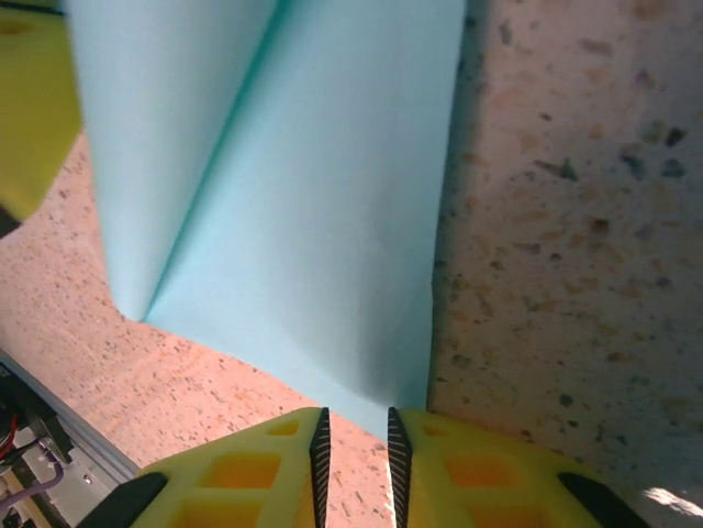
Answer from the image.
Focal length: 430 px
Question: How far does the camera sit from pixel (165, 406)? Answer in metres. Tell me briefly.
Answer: Measured from the camera, pixel (165, 406) is 0.186 m away.

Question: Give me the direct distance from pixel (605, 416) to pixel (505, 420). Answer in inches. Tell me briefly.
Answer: Measured point to point, pixel (605, 416) and pixel (505, 420) are 0.7 in apart.

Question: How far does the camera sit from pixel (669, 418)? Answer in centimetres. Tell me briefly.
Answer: From the lens, pixel (669, 418) is about 6.1 cm away.

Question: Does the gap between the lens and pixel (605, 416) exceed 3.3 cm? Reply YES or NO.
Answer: YES

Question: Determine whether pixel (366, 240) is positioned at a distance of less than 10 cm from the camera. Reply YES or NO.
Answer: YES

